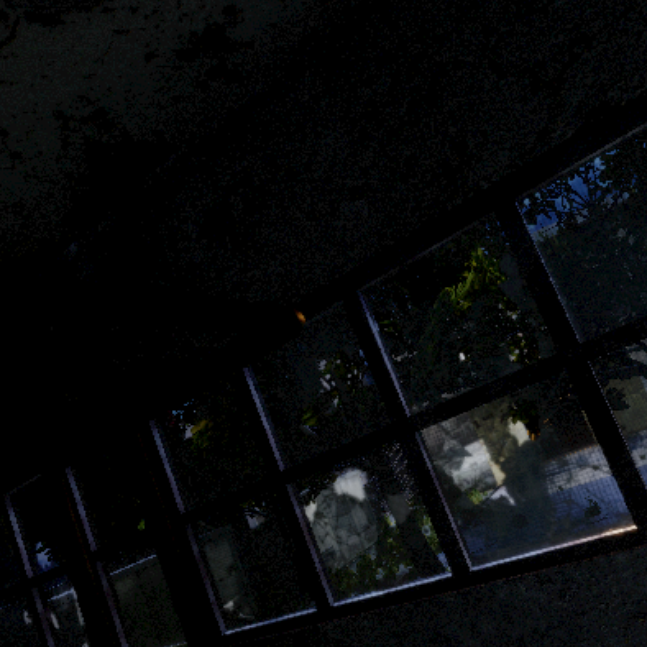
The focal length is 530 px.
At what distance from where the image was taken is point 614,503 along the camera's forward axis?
1379cm

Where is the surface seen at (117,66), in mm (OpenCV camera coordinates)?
(-1408, -1754, 4099)

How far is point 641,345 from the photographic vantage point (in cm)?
870

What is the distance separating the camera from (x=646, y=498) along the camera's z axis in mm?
2943

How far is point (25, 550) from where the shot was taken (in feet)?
21.2

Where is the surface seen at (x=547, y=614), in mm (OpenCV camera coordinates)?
(1496, 1947, 3161)

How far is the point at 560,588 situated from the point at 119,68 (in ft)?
15.4

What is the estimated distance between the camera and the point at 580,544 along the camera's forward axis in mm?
3122

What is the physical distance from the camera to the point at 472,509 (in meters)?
20.0

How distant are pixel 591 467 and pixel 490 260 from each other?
17.5 m

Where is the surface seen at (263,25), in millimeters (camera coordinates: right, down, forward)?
(-402, -2122, 4182)

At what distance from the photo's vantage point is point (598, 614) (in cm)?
300

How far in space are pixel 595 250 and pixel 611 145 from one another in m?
7.55

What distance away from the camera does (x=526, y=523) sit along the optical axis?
15.3m

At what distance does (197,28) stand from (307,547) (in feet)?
13.0

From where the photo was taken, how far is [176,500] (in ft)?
16.6

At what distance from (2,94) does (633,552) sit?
5104 mm
